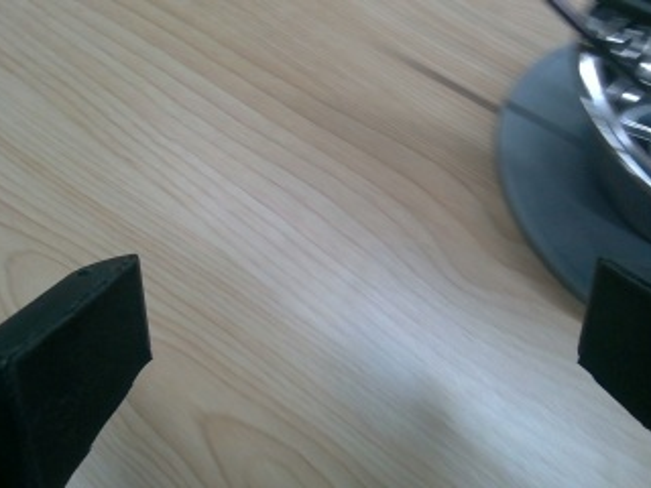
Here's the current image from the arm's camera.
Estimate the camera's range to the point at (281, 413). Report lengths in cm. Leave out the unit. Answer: 14
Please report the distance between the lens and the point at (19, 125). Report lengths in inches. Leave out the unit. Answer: 8
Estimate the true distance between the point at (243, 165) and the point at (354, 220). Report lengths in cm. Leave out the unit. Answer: 5
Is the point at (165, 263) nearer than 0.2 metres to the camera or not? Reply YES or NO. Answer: YES
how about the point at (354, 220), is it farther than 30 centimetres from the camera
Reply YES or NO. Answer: NO
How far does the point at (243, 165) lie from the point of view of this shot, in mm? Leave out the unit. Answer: 185
